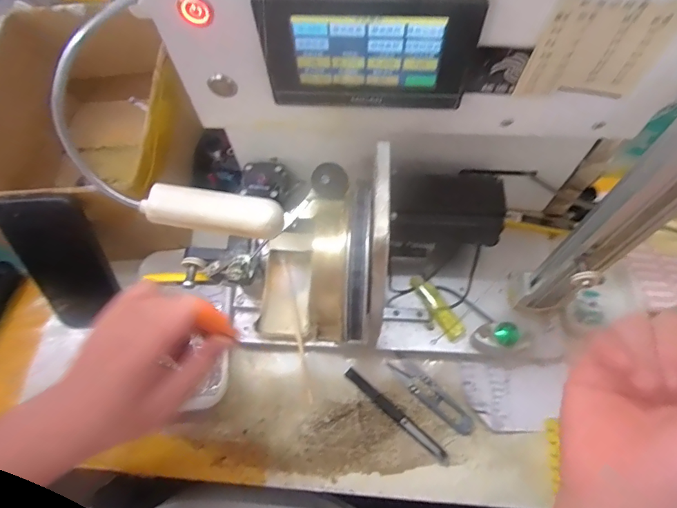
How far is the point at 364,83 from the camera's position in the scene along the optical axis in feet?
0.985

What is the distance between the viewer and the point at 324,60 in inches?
11.25

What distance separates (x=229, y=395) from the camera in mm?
450

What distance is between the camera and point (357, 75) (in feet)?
0.967

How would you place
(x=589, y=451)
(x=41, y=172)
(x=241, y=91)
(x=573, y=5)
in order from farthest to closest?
(x=41, y=172), (x=241, y=91), (x=589, y=451), (x=573, y=5)

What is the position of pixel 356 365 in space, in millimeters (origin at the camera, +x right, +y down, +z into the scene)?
(19, 118, 456)

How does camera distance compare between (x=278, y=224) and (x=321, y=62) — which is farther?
(x=321, y=62)

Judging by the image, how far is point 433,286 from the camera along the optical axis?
0.459 metres

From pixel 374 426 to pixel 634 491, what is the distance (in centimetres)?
23.6

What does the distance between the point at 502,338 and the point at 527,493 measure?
140 mm

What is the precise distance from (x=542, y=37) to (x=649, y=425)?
235 millimetres

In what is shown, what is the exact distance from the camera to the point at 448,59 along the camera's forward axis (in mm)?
277

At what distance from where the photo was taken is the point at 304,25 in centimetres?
26.3

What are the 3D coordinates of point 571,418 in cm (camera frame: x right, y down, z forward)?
(15.3, 10.8, 28.2)

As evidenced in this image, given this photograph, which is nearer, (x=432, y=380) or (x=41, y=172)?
(x=432, y=380)

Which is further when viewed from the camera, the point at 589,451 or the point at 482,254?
the point at 482,254

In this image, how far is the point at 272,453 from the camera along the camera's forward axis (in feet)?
1.403

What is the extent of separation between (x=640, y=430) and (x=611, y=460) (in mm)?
24

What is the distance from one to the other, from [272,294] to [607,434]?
1.043ft

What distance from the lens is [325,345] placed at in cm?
45.2

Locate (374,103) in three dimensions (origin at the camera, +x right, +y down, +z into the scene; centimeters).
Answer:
(2.6, -10.8, 31.1)

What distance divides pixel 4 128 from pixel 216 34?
0.332m

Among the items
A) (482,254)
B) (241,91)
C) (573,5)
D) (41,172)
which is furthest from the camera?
(41,172)
